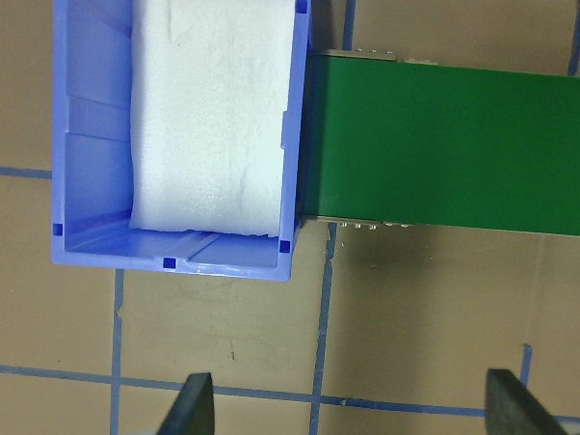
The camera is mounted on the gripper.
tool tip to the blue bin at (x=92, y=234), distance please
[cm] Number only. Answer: 33.4
